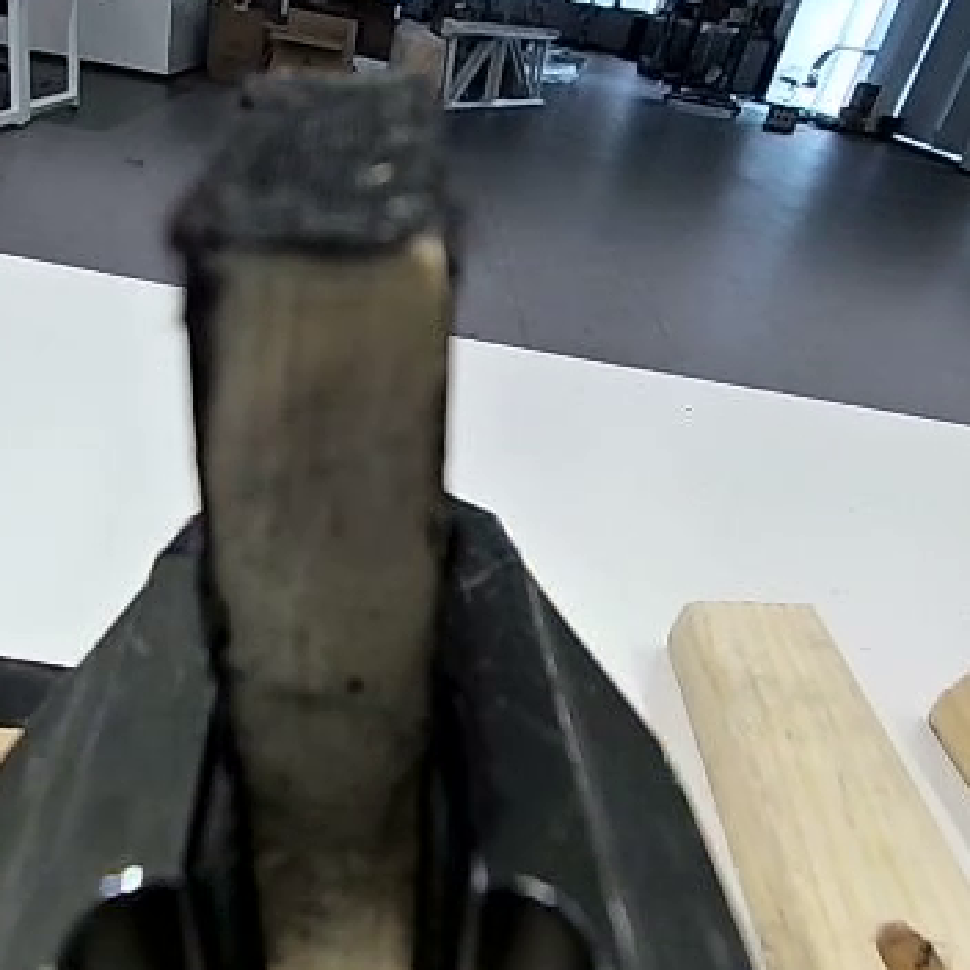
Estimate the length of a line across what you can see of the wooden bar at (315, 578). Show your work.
Real size: about 1.6 cm
Opposite edges: (208, 578), (439, 578)
Size in the image = 439 - 208 = 231 px
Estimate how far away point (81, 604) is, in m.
0.18
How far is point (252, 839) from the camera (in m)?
0.06
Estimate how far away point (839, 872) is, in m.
0.14
